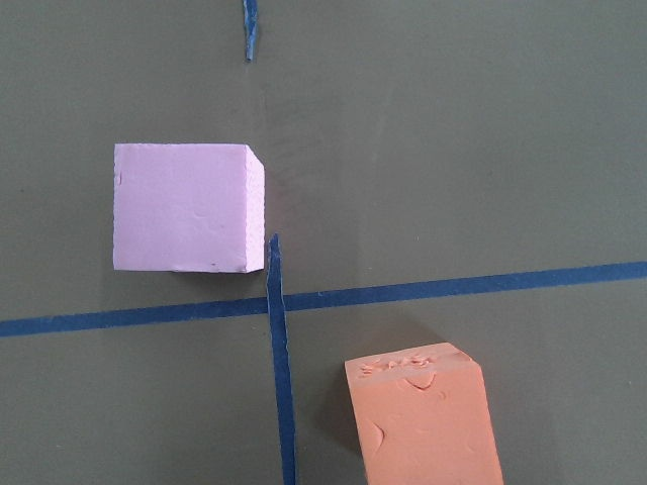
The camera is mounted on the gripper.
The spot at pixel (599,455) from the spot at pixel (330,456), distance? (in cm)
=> 16.2 cm.
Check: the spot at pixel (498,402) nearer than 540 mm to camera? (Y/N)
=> Y.
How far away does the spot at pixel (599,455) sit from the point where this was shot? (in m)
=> 0.280 m.
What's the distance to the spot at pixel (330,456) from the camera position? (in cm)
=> 27.9 cm.
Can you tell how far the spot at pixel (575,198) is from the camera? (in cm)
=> 28.3 cm.
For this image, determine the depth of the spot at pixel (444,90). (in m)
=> 0.283 m.
